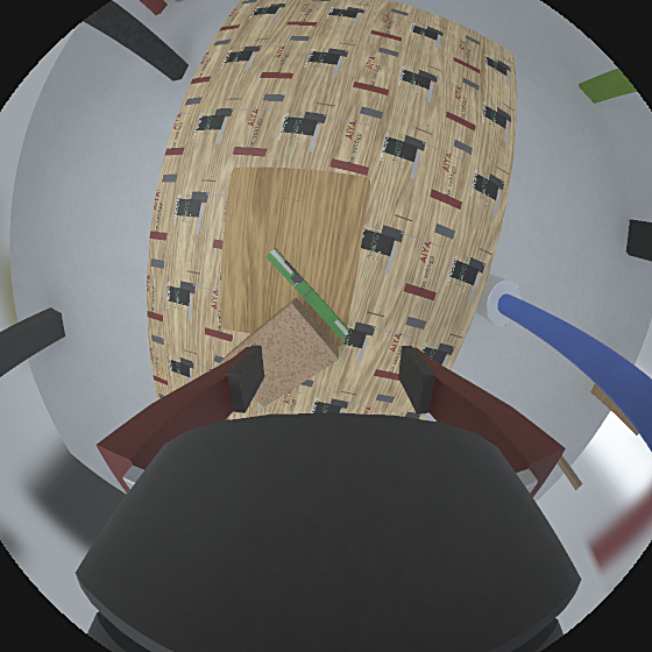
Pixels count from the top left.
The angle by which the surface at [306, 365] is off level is 0 deg.
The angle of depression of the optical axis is 69 deg.
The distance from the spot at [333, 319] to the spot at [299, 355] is 8 cm.
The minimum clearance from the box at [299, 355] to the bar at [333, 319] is 1 cm.
